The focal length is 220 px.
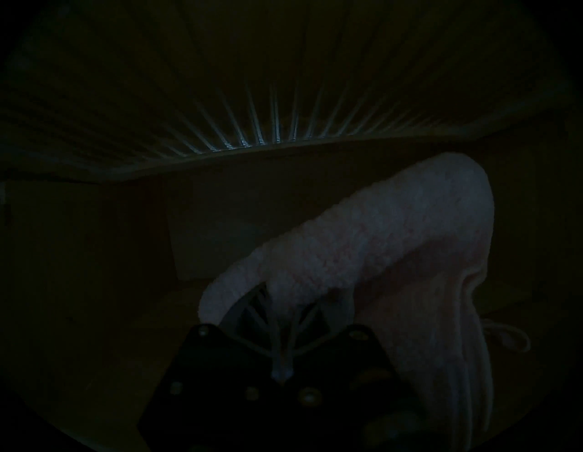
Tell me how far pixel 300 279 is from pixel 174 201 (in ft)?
0.82

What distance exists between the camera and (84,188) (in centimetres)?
16.3

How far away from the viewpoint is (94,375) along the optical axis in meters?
0.14

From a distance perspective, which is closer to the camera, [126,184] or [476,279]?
[476,279]

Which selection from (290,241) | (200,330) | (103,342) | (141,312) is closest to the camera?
(200,330)

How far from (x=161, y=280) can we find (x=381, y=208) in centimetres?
27.2

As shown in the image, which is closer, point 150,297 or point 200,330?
point 200,330

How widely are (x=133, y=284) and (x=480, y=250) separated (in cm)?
29.5

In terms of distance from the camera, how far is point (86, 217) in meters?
0.17

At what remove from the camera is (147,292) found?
0.24 metres

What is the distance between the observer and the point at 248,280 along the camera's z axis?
0.408 ft

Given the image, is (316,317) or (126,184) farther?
(126,184)

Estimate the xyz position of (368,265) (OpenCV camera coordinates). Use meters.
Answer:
(0.039, 0.019, 0.109)

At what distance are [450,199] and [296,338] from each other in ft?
0.32

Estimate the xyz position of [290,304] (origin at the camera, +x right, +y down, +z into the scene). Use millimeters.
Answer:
(0, 37, 105)

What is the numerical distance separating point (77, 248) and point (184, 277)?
0.16 m

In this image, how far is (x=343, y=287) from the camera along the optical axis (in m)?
0.11

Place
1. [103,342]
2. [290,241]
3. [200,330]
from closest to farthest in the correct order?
[200,330]
[290,241]
[103,342]

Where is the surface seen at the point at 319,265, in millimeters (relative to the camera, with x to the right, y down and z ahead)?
(14, 18, 105)

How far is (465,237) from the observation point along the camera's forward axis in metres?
0.11

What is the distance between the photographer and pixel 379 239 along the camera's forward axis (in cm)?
10.8

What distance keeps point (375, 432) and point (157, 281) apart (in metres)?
0.28

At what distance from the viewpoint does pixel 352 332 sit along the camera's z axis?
0.265 feet
